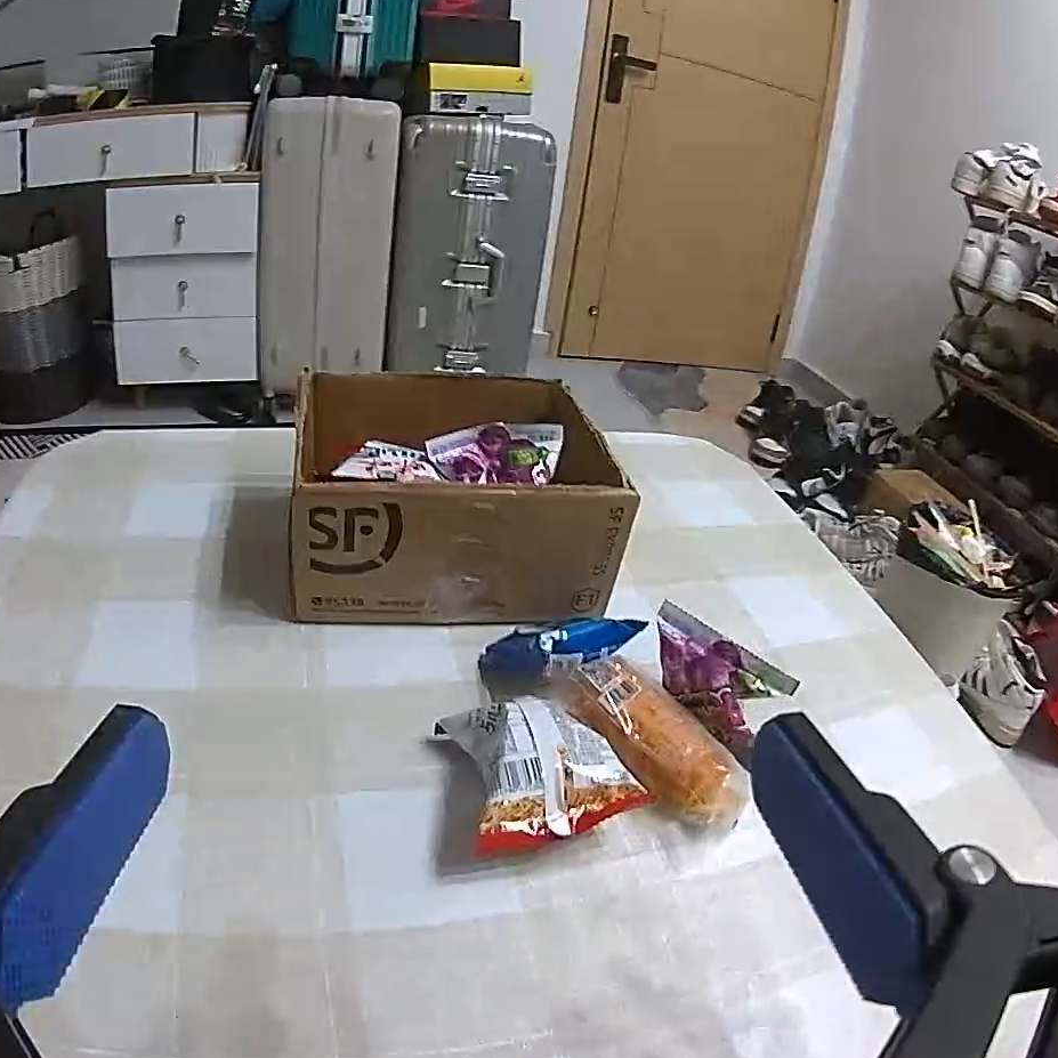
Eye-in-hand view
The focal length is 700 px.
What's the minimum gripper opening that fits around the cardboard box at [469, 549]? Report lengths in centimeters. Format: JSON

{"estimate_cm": 22.6}

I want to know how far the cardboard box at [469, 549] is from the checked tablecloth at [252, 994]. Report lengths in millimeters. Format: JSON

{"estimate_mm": 299}

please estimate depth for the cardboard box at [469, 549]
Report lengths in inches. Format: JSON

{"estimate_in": 17.9}

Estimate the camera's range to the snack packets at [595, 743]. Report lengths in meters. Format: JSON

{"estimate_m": 0.357}

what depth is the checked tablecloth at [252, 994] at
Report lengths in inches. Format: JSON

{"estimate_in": 10.0}

